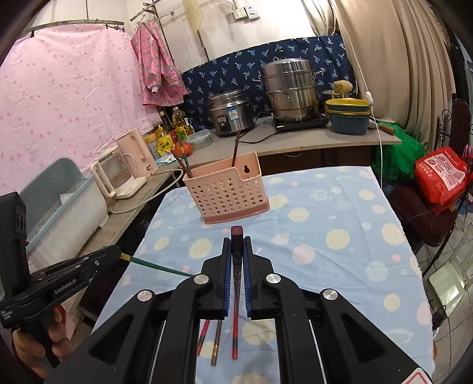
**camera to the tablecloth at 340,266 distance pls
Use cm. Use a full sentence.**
In this image, the depth of the tablecloth at 340,266 is roughly 28 centimetres.

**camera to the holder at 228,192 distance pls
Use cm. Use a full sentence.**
In this image, the depth of the holder at 228,192 is roughly 44 centimetres.

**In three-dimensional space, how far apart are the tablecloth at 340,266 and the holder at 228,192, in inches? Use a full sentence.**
In the real scene, the tablecloth at 340,266 and the holder at 228,192 are separated by 12 inches, point to point.

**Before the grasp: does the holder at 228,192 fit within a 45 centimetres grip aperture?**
Yep

